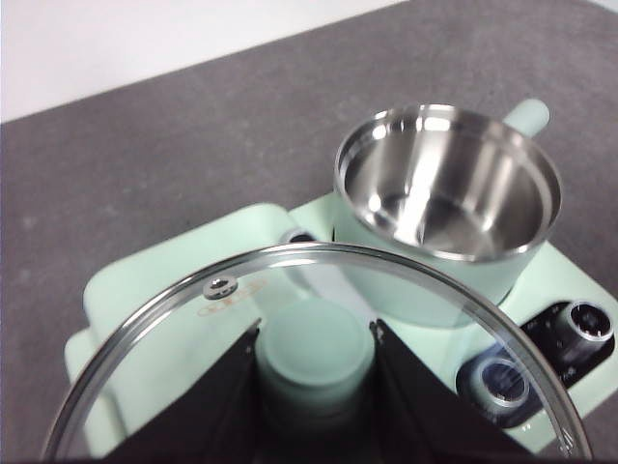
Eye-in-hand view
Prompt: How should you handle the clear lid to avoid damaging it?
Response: Grip it firmly by its knob and set it down gently, without knocking the rim.

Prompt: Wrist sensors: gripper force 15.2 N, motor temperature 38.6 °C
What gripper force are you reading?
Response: 15.2 N

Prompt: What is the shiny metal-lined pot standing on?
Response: the toy-like stove

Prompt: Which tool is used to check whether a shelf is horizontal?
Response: a spirit level

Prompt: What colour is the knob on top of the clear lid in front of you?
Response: The lid's knob is pale mint green.

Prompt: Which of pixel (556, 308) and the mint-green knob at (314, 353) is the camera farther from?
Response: My answer is pixel (556, 308).

